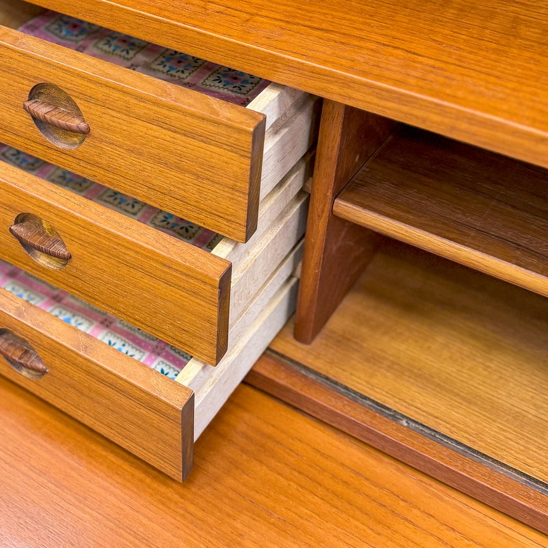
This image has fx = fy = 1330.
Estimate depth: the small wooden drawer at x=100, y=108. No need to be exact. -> I'd estimate 89 cm.
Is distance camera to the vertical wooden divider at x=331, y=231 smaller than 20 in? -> No
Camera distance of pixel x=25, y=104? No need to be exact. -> Looks like 93 cm.
